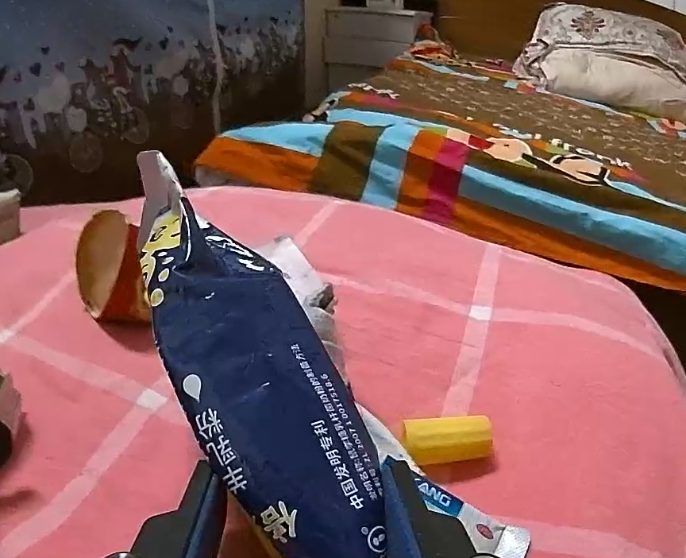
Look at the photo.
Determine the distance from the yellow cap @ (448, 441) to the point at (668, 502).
8.6 centimetres
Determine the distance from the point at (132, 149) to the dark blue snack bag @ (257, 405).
109.2 centimetres
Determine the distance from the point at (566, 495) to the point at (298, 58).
189.3 centimetres
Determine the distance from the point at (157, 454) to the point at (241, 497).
5.9 centimetres
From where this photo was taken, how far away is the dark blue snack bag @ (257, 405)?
10.7 centimetres
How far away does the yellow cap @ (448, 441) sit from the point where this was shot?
14.4 centimetres
